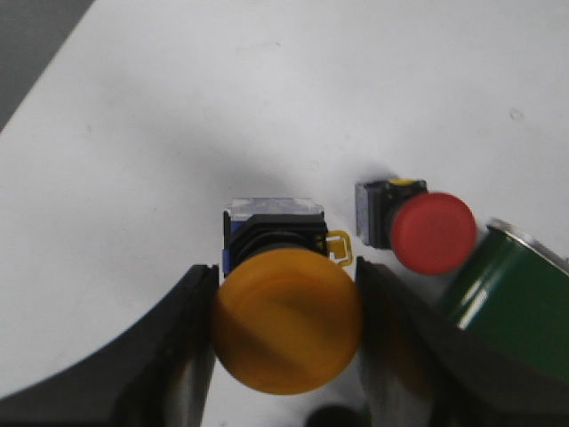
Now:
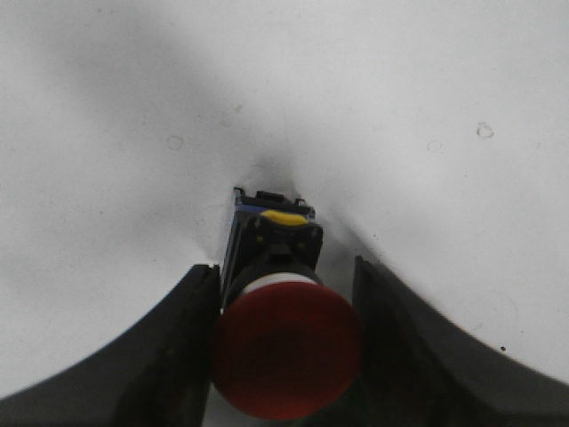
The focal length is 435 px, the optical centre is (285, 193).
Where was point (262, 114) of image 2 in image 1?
[352, 139]
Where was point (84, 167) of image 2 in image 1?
[257, 194]
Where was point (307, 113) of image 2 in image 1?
[379, 131]
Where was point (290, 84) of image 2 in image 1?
[364, 116]
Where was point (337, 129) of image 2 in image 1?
[402, 137]
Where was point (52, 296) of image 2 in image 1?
hidden
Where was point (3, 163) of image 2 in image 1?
[215, 200]
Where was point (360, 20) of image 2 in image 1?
[398, 69]
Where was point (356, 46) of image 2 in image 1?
[400, 84]
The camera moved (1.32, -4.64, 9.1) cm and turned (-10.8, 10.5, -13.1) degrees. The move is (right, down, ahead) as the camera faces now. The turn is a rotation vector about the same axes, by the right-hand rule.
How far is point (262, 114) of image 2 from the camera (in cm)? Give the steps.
In image 1: (352, 139)
Lens distortion: small
Without the rotation = (352, 139) rotated by (10.8, -10.5, 13.1) degrees = (294, 63)
Parallax in y = 63 − 114 = -51 px
Pixels from centre = 63 − 193 = -130 px
Depth = (focal length × move down − pixels from centre × move ahead) / parallax = (435 × (-4.64) − (-130) × 9.1) / (-51) = (-2018.4 − (-1183)) / (-51) = -835.4 / (-51) = 16.4 cm
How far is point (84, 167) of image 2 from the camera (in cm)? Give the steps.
In image 1: (257, 194)
Lens distortion: small
Without the rotation = (257, 194) rotated by (10.8, -10.5, 13.1) degrees = (184, 94)
Parallax in x = 184 − 84 = 100 px
Pixels from centre = 184 − 285 = -101 px
Depth = (focal length × move right − pixels from centre × move ahead) / parallax = (435 × 1.32 − (-101) × 9.1) / 100 = (574.2 − (-919.1)) / 100 = 1493.3 / 100 = 14.9 cm
